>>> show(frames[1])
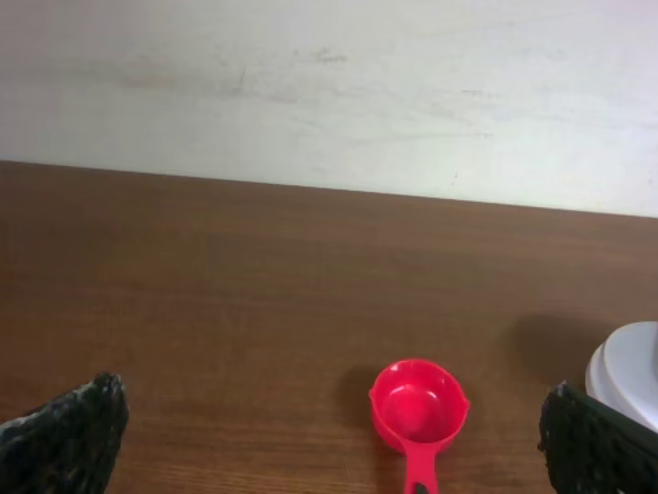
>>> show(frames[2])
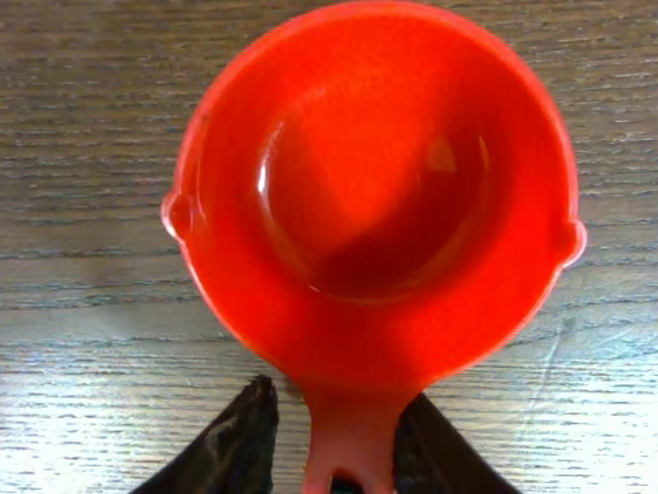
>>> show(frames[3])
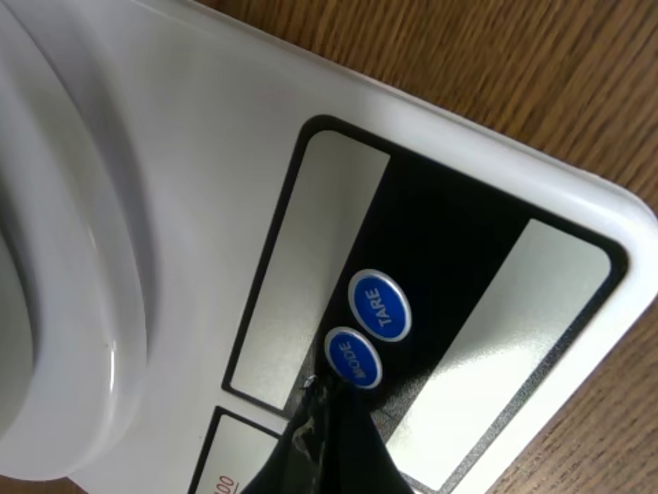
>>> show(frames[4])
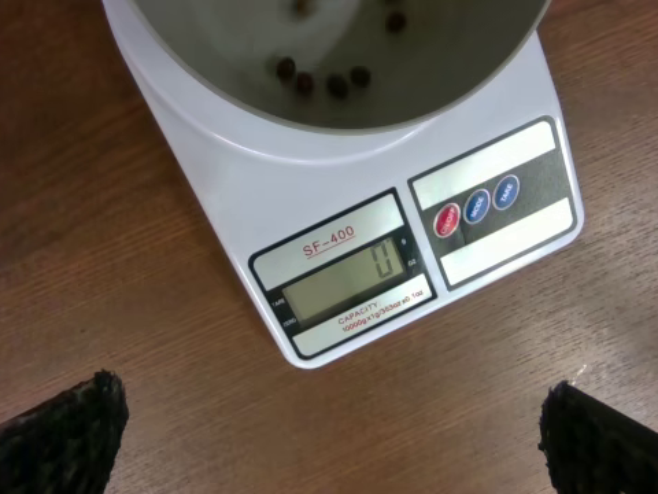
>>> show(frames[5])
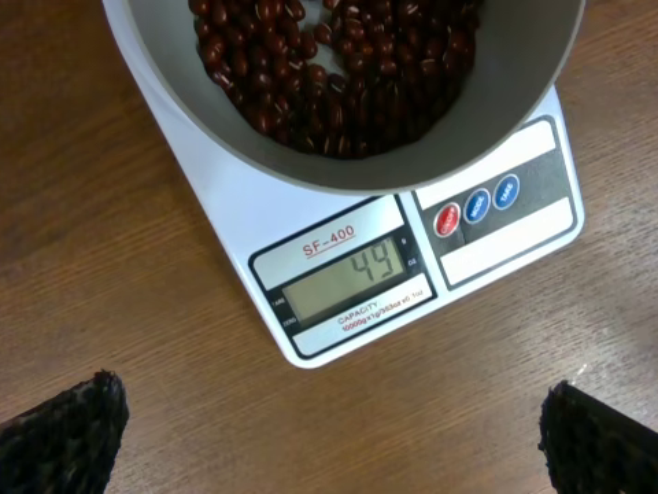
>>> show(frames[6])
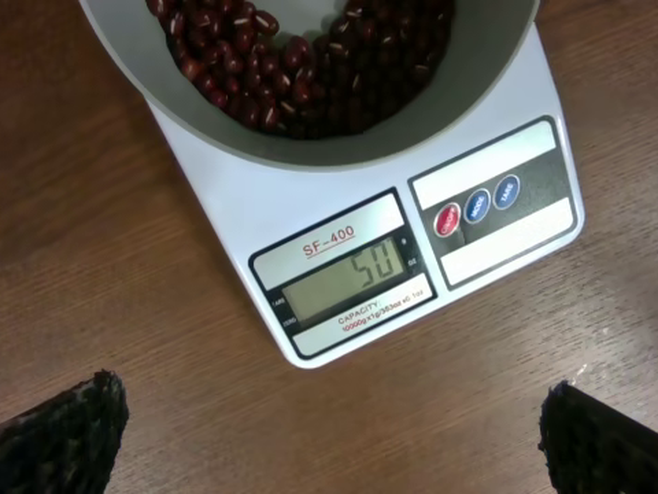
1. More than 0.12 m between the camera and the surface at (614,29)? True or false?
true
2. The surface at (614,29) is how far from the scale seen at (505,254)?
About 0.119 m apart.
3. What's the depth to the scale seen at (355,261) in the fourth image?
It's about 0.191 m away.
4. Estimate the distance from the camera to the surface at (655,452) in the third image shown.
Roughly 0.090 m.
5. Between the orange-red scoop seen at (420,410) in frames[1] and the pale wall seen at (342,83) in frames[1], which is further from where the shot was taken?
The pale wall is further away.
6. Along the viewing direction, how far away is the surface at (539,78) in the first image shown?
The camera is 0.533 m from the surface at (539,78) in the first image shown.
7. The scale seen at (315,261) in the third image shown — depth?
0.083 m or so.
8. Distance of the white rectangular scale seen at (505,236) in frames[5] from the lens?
Close to 0.199 m.
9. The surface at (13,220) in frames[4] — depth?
0.193 m from the camera.
